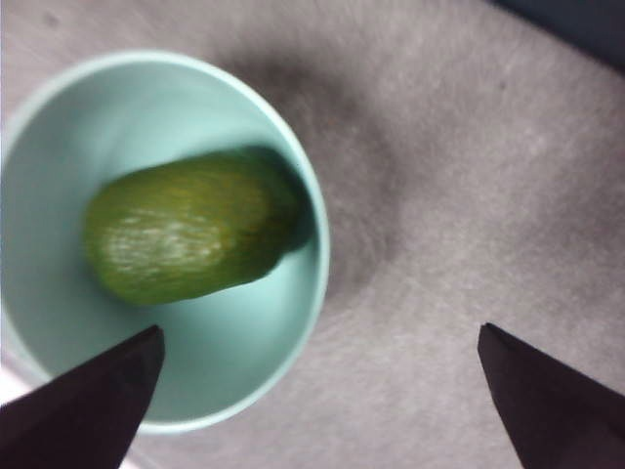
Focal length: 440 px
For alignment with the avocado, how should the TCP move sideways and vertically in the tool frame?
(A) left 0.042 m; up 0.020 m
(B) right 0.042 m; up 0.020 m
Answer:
(A) left 0.042 m; up 0.020 m
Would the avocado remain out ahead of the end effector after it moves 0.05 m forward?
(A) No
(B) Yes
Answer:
(A) No
